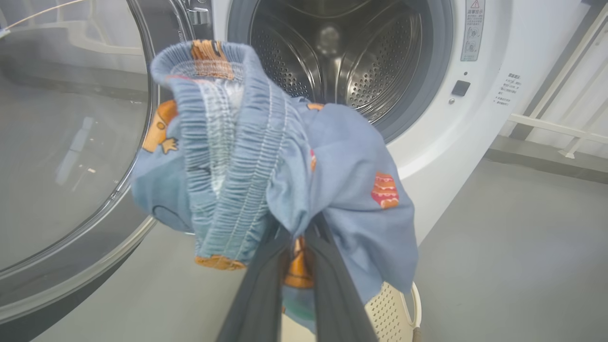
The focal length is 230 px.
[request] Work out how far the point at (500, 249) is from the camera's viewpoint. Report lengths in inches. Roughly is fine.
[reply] 26 inches
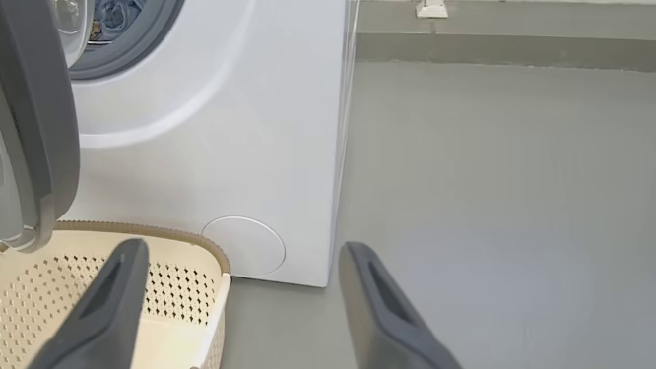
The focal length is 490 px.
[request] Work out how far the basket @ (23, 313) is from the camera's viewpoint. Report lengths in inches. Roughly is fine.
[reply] 20 inches
